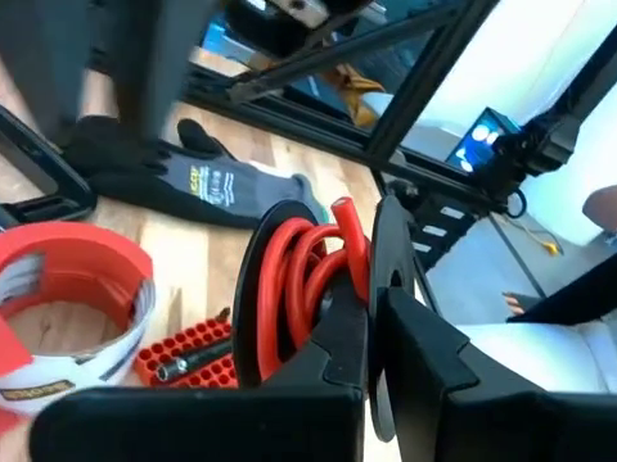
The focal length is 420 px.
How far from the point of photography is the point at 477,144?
8.729 feet

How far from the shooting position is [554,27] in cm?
249.4

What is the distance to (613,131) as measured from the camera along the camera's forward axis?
8.627ft

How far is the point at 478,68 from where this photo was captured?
9.027 ft

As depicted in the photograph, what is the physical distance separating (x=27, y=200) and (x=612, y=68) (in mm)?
724

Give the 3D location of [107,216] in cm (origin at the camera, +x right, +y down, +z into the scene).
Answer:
(-15.3, -1.1, 32.4)

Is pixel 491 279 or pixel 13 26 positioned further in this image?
pixel 491 279

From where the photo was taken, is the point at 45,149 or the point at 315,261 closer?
the point at 315,261

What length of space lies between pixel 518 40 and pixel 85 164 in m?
2.954

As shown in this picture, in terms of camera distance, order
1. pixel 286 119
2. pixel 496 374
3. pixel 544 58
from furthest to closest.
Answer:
pixel 544 58 → pixel 286 119 → pixel 496 374

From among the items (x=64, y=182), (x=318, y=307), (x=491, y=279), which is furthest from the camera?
(x=491, y=279)

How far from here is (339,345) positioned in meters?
0.071

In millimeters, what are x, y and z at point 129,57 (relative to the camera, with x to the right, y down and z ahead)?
(-43, -42, 101)

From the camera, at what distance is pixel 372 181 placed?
574mm

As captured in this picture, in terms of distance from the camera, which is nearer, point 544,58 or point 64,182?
point 64,182

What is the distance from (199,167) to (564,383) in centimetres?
56.9

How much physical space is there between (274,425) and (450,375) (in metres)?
0.035

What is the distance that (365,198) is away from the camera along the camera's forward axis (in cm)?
53.2

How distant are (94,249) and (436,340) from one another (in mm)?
219

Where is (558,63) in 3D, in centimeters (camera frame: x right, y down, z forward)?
(160.7, -107.8, 259.2)

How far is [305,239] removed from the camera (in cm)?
11.2

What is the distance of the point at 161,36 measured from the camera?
9.3 centimetres
